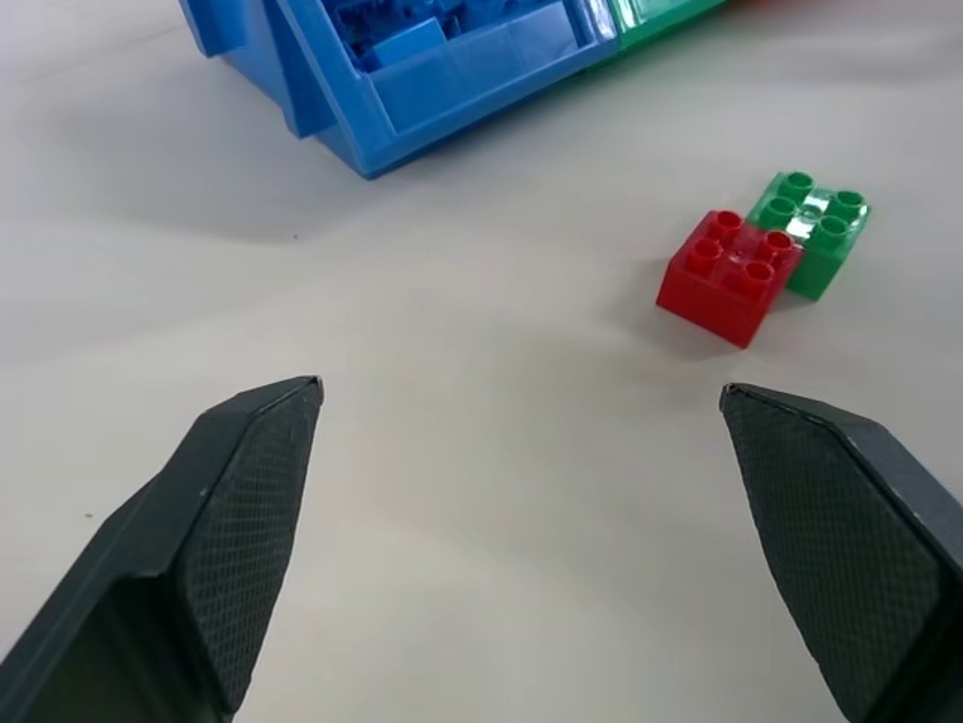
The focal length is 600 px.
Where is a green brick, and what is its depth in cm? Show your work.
Location: (820, 217)
Edge pixels: (758, 203), (848, 254)
Size in pixels = sqrt((848 - 758)^2 + (254 - 203)^2) = 103 px
Real size ≈ 3.2 cm
Distance from the camera = focal length * real size / size in pixels = 600 * 3.2 / 103 = 18.6 cm
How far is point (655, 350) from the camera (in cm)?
18.6
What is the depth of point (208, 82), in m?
0.299
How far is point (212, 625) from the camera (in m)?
0.062
